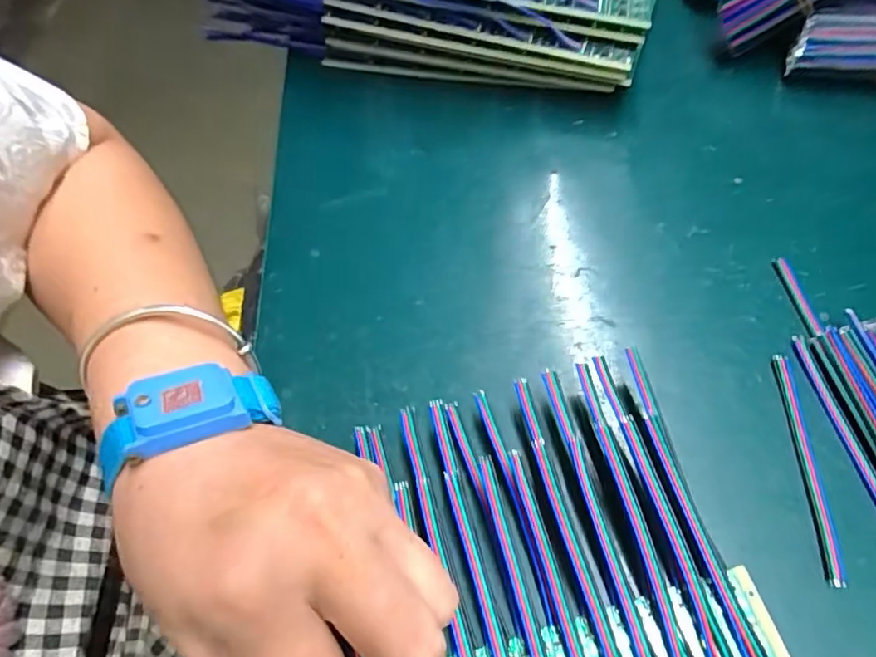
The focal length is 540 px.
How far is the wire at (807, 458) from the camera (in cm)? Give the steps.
Opposite edges: (779, 355), (839, 587)
Real size ≈ 9.8 cm
Apparent size = √((839 − 779)² + (587 − 355)²) = 240 px
Distance = focal length × real size ÷ apparent size = 540 × 9.8 ÷ 240 = 22.1 cm
